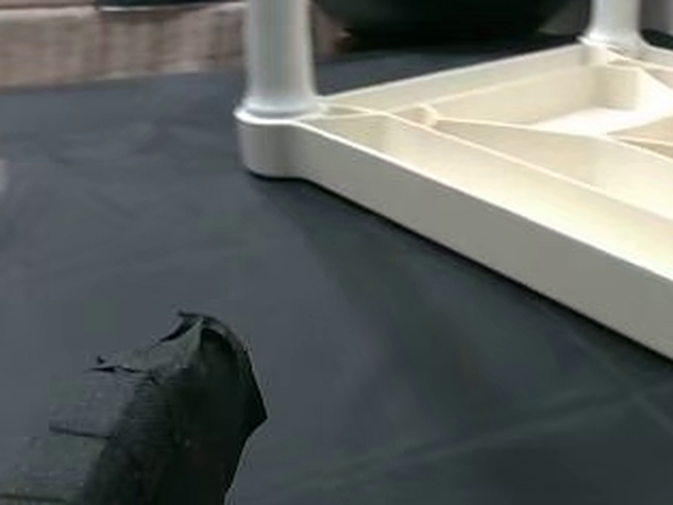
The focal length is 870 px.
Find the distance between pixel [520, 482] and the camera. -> 279 mm.
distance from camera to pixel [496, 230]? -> 411 mm.
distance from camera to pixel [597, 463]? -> 285 mm.
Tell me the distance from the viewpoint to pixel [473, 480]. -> 282 mm.
